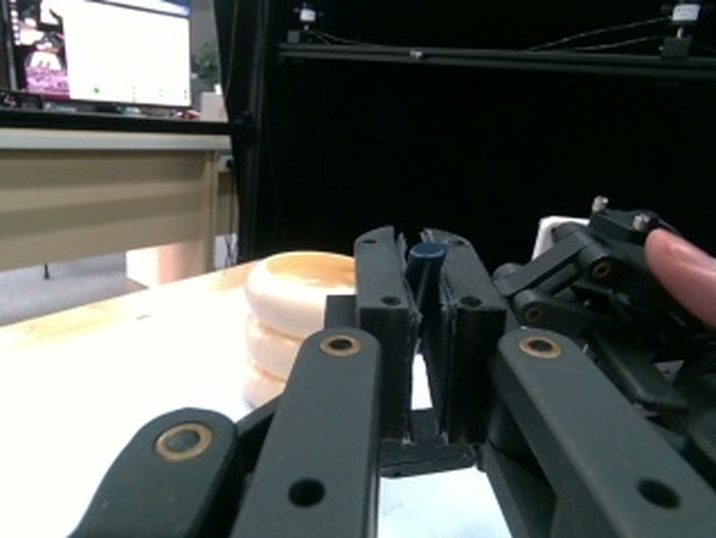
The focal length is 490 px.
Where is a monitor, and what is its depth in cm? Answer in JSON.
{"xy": [102, 48], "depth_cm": 188.1}
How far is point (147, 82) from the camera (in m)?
2.04
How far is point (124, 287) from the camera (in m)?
2.20
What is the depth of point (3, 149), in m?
1.32
